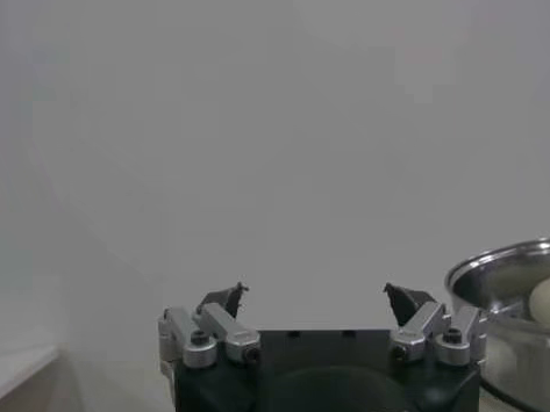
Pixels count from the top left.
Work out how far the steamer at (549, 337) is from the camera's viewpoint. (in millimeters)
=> 243 millimeters
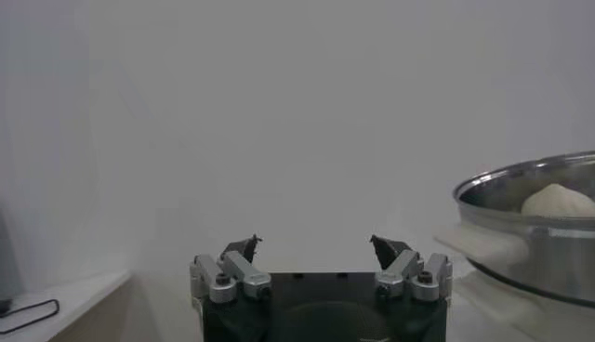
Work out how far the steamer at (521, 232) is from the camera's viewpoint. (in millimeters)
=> 261 millimeters
